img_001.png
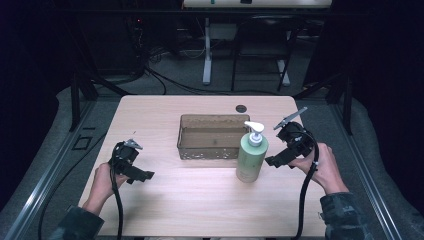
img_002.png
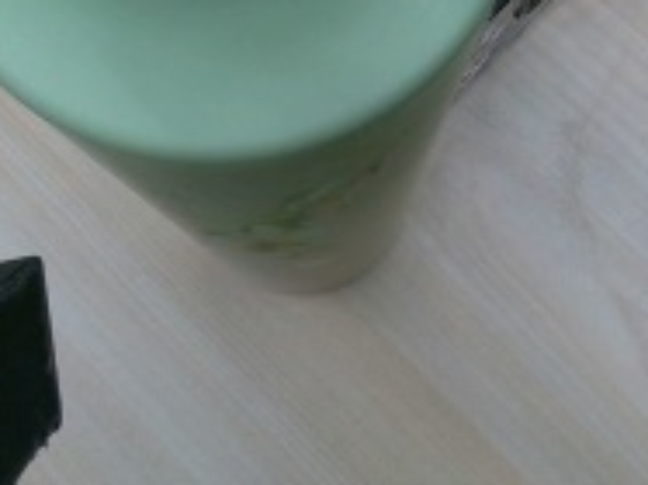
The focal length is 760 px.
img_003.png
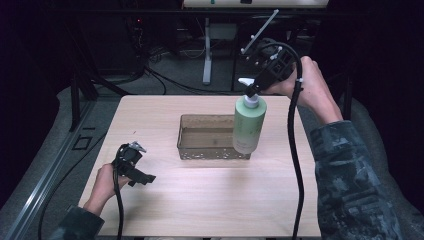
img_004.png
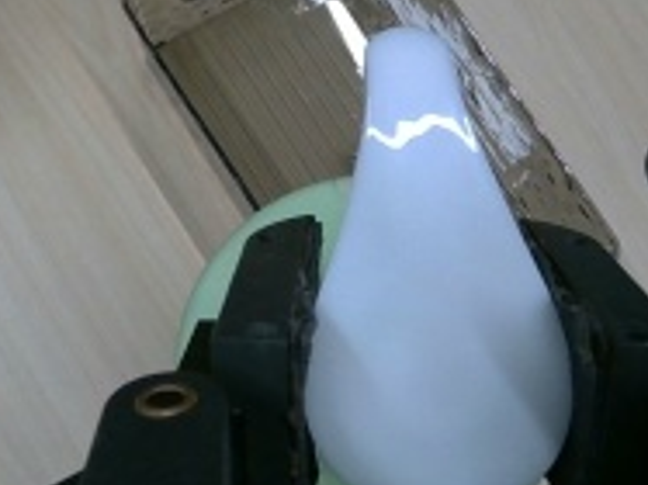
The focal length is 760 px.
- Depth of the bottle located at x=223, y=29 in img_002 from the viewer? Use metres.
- About 0.091 m
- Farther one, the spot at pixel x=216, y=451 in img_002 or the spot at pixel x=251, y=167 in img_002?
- The spot at pixel x=216, y=451 in img_002
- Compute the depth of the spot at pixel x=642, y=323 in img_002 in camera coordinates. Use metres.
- About 0.264 m
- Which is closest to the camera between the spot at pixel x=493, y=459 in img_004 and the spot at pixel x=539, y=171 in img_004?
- The spot at pixel x=493, y=459 in img_004
